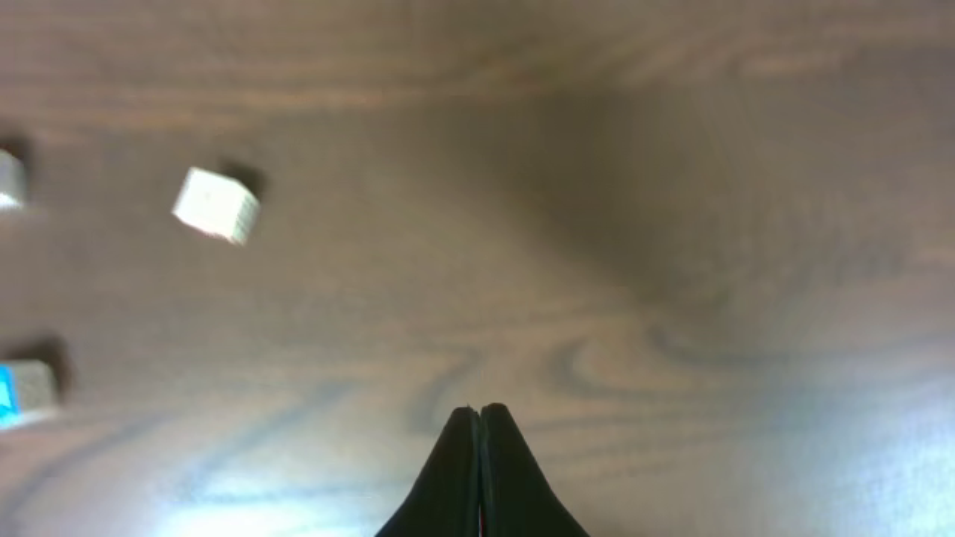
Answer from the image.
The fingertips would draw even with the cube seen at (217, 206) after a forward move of twenty centimetres.
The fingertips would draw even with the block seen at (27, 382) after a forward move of fourteen centimetres.
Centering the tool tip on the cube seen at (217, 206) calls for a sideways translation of fifteen centimetres to the left.
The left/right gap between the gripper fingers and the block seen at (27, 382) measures twenty-four centimetres to the left.
